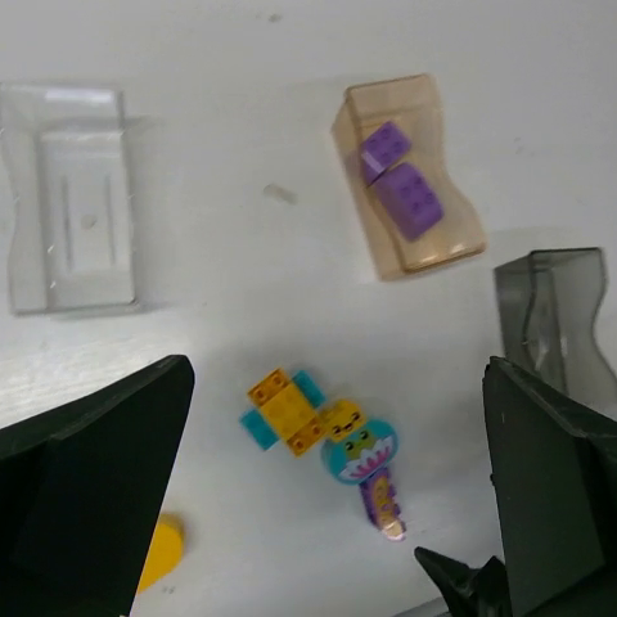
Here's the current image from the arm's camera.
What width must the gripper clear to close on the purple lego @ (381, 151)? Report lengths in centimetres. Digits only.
3.1
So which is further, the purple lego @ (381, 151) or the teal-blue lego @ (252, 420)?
purple lego
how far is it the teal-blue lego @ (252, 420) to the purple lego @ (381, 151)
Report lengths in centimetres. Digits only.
25.8
